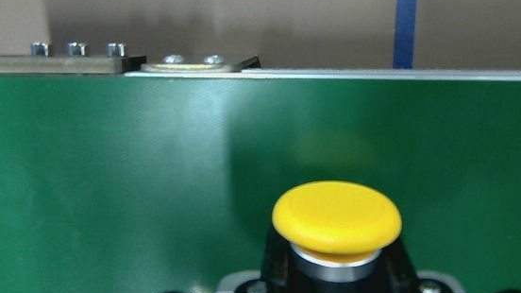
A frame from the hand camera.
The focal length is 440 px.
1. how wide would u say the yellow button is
around 0.038 meters
